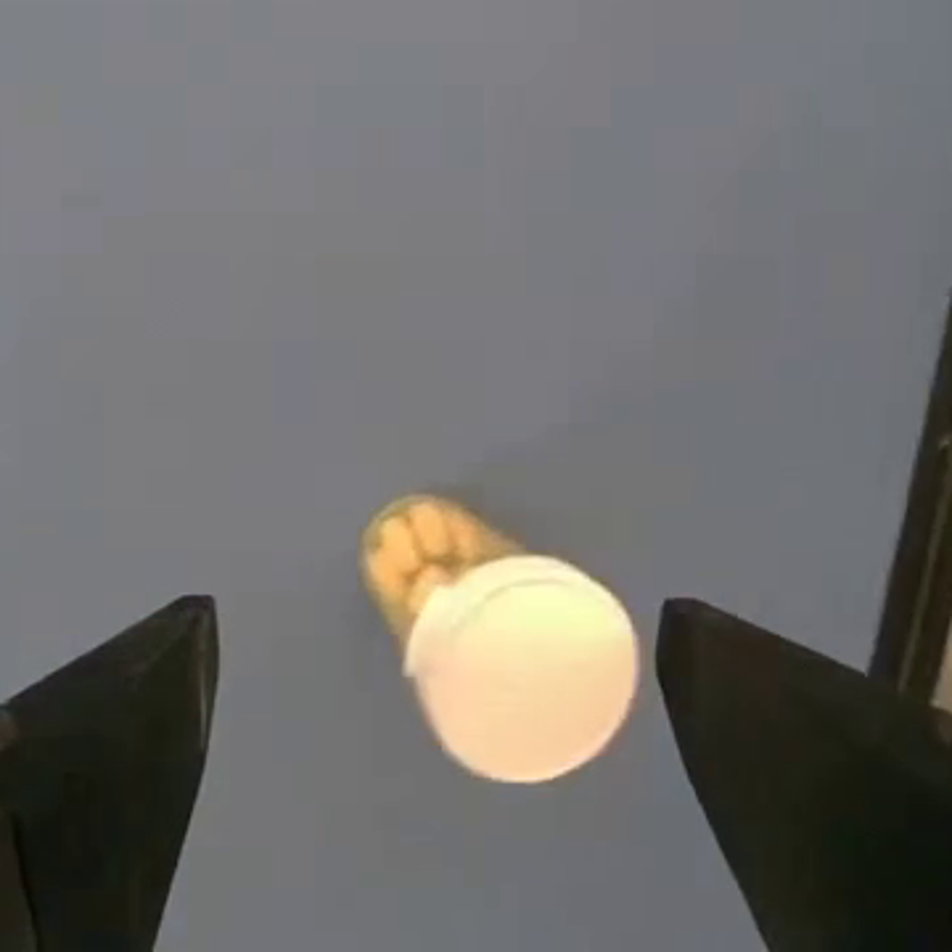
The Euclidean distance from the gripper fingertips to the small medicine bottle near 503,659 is 0.9 cm.
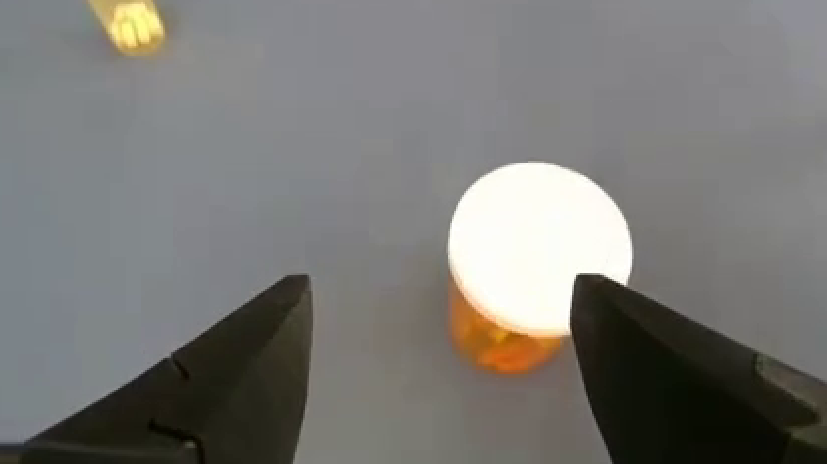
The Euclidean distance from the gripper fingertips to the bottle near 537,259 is 5.6 cm.
